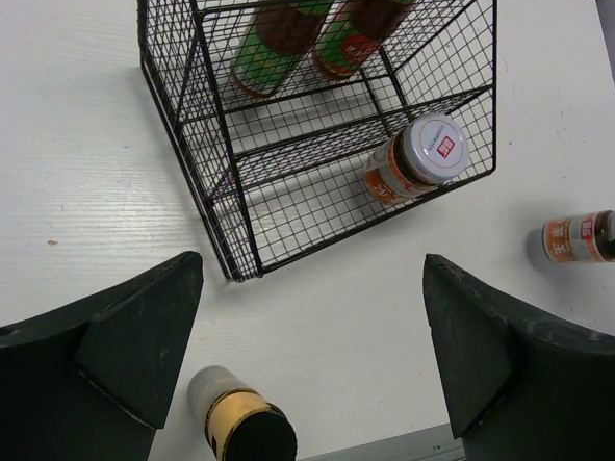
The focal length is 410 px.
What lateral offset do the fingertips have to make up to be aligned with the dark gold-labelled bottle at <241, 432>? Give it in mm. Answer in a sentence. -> Taken left-right from the claw, the dark gold-labelled bottle at <241, 432> is located 36 millimetres left.
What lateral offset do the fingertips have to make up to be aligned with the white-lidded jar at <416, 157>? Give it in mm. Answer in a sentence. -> Taken left-right from the claw, the white-lidded jar at <416, 157> is located 81 millimetres right.
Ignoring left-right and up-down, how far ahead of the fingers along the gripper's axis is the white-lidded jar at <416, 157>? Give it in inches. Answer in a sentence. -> Depth-wise, along the approach, the white-lidded jar at <416, 157> lies in front of the fingers by 6.8 inches.
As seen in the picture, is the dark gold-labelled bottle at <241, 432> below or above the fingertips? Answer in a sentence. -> The dark gold-labelled bottle at <241, 432> appears below the fingertips in the picture.
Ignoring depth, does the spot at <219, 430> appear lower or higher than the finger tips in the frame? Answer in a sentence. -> In the frame, the spot at <219, 430> appears lower than the finger tips.
